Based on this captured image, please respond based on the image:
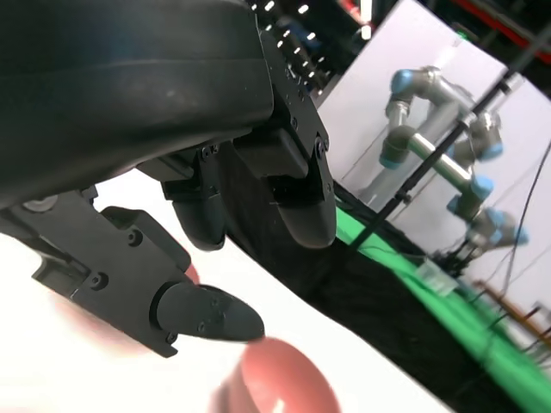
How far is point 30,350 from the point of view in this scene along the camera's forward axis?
0.808ft

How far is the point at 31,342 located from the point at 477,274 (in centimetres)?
223.5

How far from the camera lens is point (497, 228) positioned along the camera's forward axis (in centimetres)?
127.4

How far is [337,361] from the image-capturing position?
0.53 m

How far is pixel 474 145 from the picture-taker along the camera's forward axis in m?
1.71

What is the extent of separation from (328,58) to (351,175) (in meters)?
2.56

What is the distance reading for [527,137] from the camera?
6.710 feet

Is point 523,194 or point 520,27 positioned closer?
point 523,194

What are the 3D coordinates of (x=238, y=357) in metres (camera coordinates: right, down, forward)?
(-0.048, 0.174, 0.391)

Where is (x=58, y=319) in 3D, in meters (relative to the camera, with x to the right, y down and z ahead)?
(-0.185, 0.095, 0.283)

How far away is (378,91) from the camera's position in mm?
2627

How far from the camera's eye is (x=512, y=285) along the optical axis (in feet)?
6.58

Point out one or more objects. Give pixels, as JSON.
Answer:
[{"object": "blurred pink bowl", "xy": [289, 384]}]

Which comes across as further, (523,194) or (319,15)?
(319,15)

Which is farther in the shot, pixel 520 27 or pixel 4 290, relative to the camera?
pixel 520 27

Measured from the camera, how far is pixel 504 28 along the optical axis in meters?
2.85

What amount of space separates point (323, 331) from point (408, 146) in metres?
1.46

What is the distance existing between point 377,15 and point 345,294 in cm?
411.2
